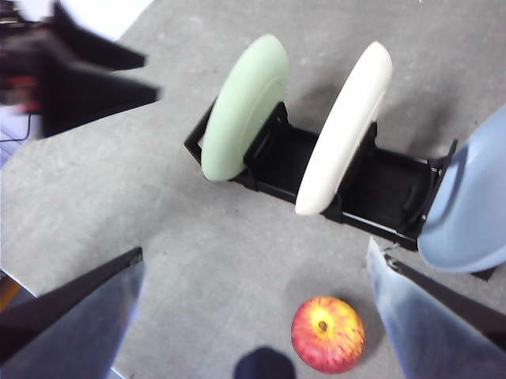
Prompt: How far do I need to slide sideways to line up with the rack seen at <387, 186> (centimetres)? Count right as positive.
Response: 16.6

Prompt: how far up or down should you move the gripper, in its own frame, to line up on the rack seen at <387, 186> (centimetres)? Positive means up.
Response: -9.3

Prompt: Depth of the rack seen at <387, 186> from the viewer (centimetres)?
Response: 46.3

